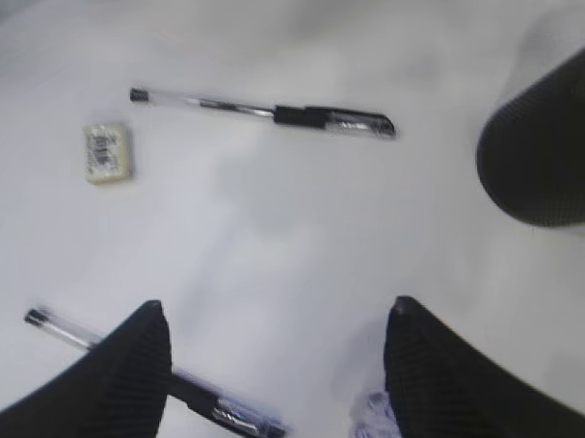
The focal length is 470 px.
How much lateral travel brings the tool tip in line with the pen at (220, 409)?
left: 1.0 inches

Along the approach direction, how far must the gripper still advance to reach the pen at (220, 409)?
approx. 3.2 inches

How much further along its pointing direction must the tool tip go to reach the level of the waste paper at (373, 427)?
approx. 2.4 inches

Say the move that gets the fingers lined up with the waste paper at (373, 427).
right: 1.9 inches / down: 4.4 inches

